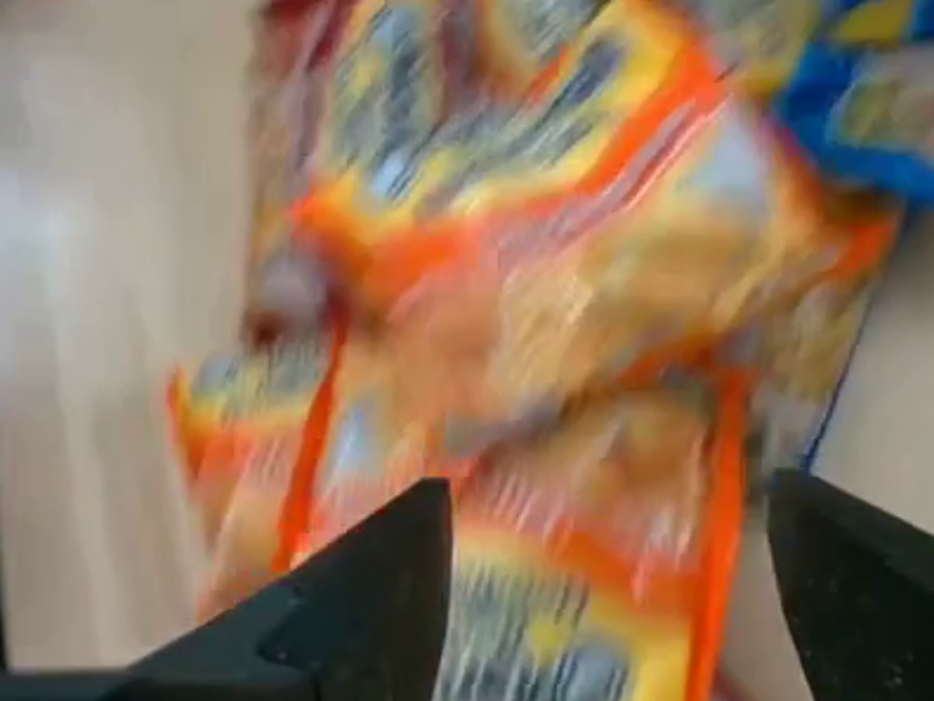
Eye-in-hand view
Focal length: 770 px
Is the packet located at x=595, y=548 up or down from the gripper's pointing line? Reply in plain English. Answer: It's down.
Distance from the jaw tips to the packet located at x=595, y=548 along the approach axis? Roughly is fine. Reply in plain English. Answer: 9 cm more.
